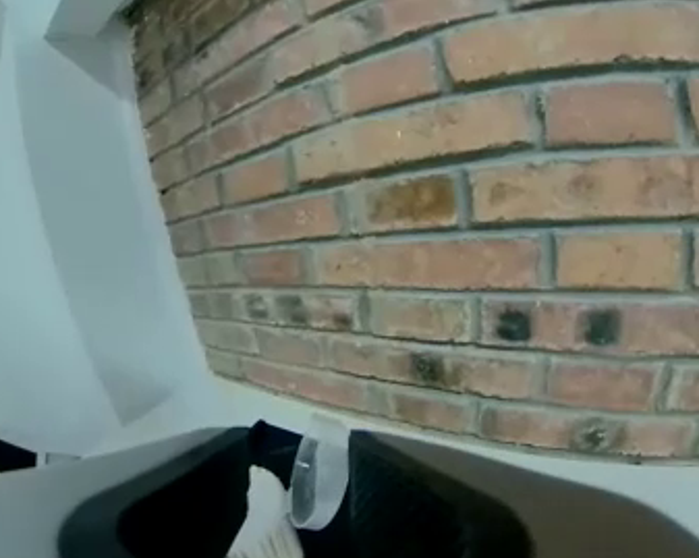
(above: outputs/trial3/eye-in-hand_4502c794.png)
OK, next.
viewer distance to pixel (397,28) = 24.1 centimetres
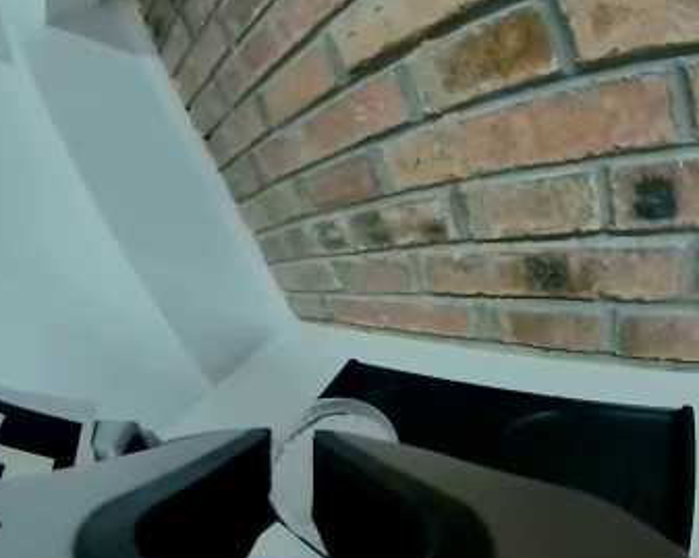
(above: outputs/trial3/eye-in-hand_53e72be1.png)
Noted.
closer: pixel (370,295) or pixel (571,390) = pixel (571,390)
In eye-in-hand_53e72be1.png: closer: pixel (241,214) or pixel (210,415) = pixel (210,415)
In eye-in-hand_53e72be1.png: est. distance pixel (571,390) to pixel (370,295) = 24.9 centimetres
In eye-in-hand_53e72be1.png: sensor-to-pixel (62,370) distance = 32.9 centimetres
